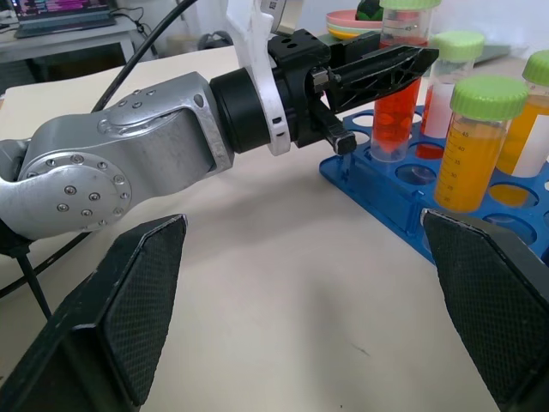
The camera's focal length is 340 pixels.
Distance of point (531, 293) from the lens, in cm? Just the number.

6.0

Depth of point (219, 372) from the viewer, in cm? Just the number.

17.7

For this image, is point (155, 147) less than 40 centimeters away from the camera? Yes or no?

Yes.

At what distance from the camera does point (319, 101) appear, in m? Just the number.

0.197

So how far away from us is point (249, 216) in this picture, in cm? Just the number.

27.8

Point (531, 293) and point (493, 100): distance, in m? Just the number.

0.154

